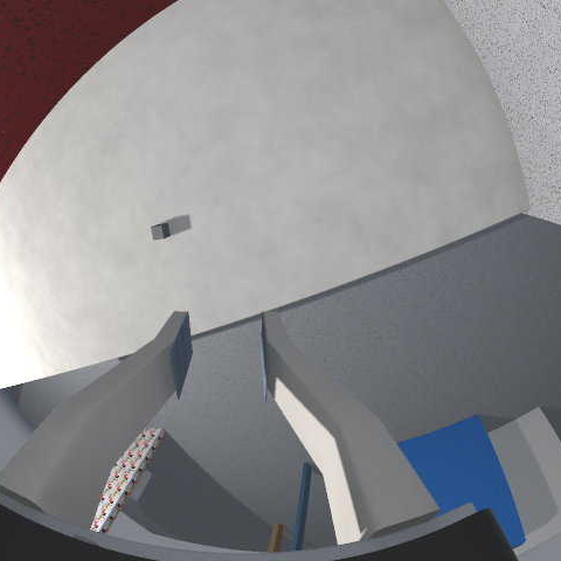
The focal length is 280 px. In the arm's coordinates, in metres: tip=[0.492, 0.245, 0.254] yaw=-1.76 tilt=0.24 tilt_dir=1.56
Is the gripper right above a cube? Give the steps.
Cube: pixel (160, 231)
Where the gripper would land: (284, 230)
Error right in the image ~ -0.173 m
Error up in the image ~ -0.005 m
Image right, in the arm's axes = (cos(yaw), sin(yaw)) = (cos(-1.76), sin(-1.76)) = (-0.188, -0.982)
Image up, in the arm's axes = (-sin(yaw), cos(yaw)) = (0.982, -0.188)
Move = error right * image right + error up * image up = -0.173 * (-0.188, -0.982) + (-0.005) * (0.982, -0.188) = (0.028, 0.171) m
Target = tip + move = (0.492, 0.245) + (0.028, 0.171) = (0.520, 0.416) m
Distance to move = sqrt(0.028**2 + 0.171**2) = 0.173 m
Lined up (within 0.02 m)? 0.173 >= 0.02, so no
